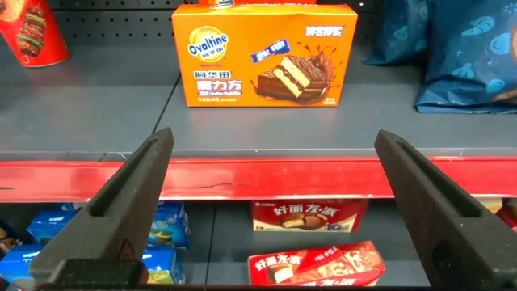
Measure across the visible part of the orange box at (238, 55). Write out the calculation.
Physical span ≈ 18.2 cm
Endpoints: (178, 55), (348, 55)
Apparent span = 348 − 178 = 170 px
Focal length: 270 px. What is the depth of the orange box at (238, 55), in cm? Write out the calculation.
Depth = focal length × physical span / apparent span = 270 × 18.2 / 170 = 28.9 cm
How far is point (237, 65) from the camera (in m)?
0.283
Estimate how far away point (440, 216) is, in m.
0.081
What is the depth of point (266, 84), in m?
0.301
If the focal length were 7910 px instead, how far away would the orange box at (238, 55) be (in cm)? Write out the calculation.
Depth = focal length × physical span / apparent span = 7910 × 18.2 / 170 = 846.8 cm
